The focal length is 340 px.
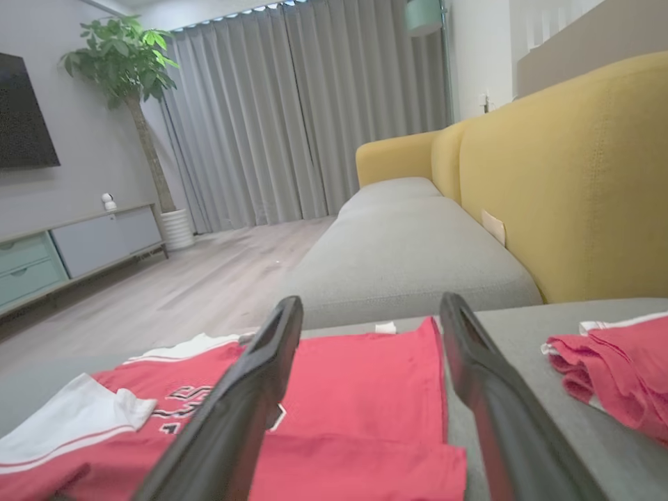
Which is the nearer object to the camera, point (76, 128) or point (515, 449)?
point (515, 449)

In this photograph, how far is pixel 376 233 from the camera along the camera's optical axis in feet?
3.25

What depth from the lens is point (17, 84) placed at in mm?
2320

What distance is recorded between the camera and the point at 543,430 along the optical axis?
57mm

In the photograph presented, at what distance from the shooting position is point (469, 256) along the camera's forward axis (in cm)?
70.4

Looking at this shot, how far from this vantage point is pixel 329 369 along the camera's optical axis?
0.35 meters

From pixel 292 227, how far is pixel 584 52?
286.1 centimetres

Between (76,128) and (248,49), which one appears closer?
(76,128)

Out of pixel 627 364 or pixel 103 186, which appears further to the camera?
pixel 103 186

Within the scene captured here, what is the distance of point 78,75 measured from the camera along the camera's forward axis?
2.92 m

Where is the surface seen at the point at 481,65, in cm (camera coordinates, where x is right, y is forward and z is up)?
(90.9, 211.2, 114.7)

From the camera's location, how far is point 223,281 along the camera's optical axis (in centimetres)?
214.8

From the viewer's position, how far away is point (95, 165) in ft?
9.69

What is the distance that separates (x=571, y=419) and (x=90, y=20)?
4.19 m

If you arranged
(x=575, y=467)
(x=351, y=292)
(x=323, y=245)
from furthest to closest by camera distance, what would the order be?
(x=323, y=245)
(x=351, y=292)
(x=575, y=467)

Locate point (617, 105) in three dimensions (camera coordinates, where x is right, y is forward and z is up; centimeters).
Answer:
(39.6, 45.0, 20.5)

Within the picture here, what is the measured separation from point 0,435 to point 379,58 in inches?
148.89

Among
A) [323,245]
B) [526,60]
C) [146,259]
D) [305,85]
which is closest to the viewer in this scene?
[323,245]

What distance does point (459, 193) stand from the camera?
1600 millimetres

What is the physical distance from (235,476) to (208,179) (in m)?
4.31

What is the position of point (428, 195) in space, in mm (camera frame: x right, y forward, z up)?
(483, 1727, 281)

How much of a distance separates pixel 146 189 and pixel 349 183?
6.545 ft

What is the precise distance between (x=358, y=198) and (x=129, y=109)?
258.2 centimetres
